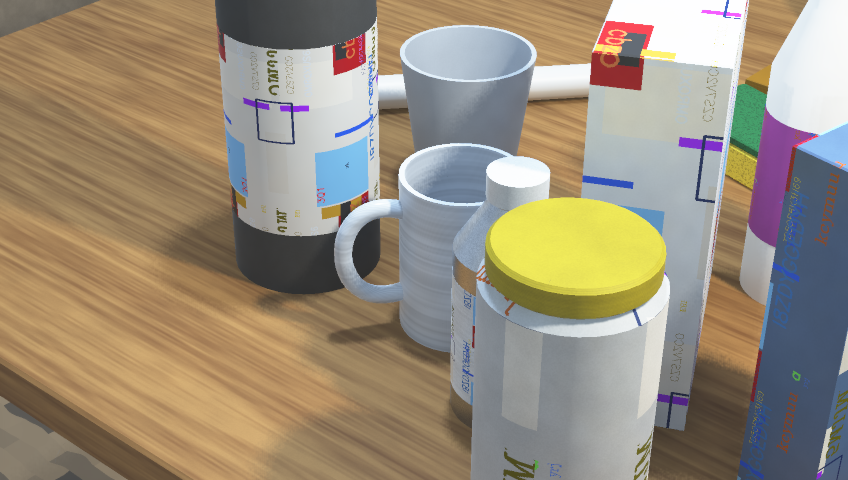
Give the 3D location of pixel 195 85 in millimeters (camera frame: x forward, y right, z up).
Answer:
(1035, -173, 117)

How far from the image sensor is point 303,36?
2.339ft

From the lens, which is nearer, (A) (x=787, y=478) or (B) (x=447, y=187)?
(A) (x=787, y=478)

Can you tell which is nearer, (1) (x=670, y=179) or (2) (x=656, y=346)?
(2) (x=656, y=346)

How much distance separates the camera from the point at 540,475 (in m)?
0.591

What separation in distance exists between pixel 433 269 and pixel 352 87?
0.358ft

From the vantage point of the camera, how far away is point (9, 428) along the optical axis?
2.006 metres

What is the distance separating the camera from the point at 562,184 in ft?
2.983

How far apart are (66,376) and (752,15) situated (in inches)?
26.88

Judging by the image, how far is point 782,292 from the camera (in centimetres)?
59.3

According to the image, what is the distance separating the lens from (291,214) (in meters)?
0.770

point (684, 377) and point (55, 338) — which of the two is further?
point (55, 338)

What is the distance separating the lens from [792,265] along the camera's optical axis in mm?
583

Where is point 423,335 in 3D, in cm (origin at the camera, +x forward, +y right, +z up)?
(75.3, 0.0, -5.3)

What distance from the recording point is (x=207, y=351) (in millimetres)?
751

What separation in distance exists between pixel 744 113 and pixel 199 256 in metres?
0.380

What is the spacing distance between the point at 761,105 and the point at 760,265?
7.68 inches
